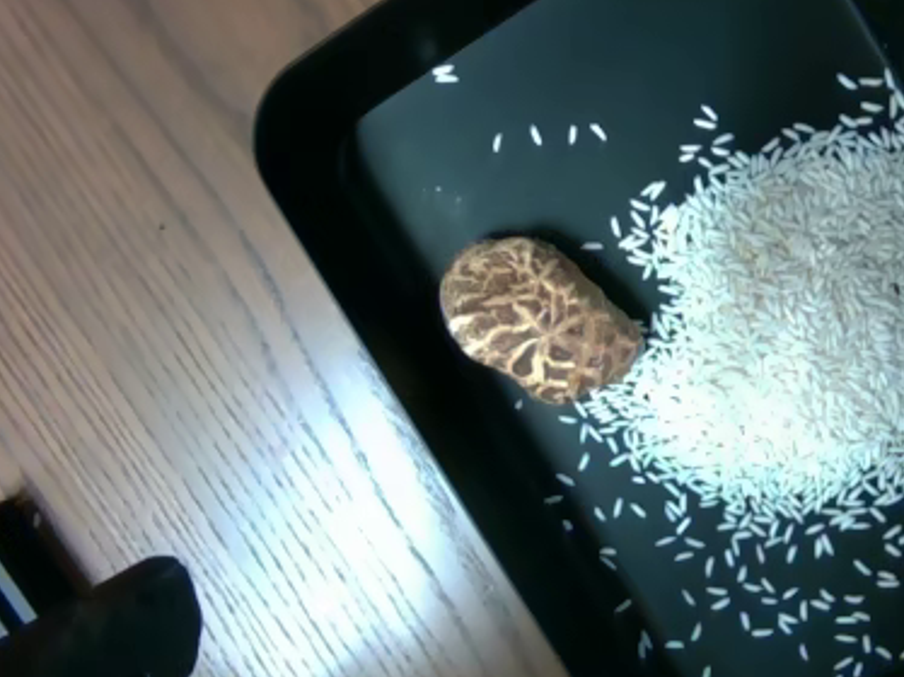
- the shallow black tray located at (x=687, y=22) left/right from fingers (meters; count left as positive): -0.038
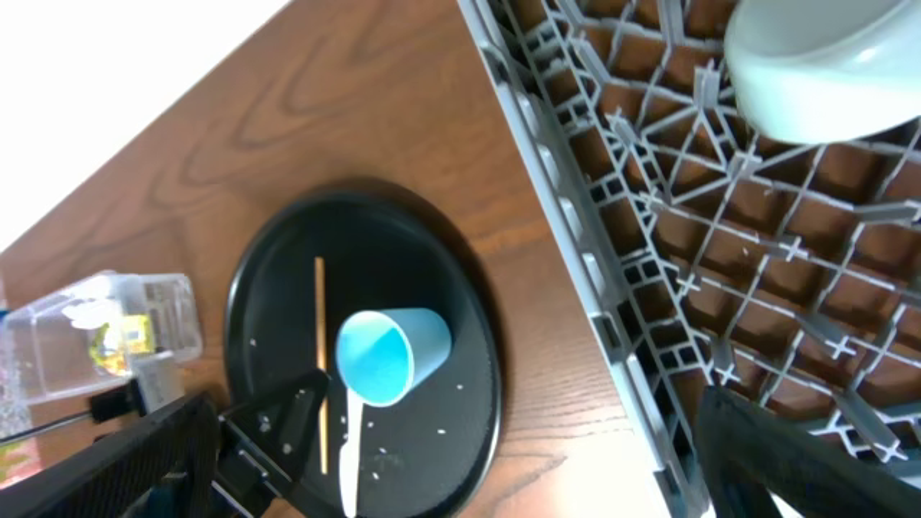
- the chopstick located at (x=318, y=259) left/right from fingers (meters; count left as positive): 0.152
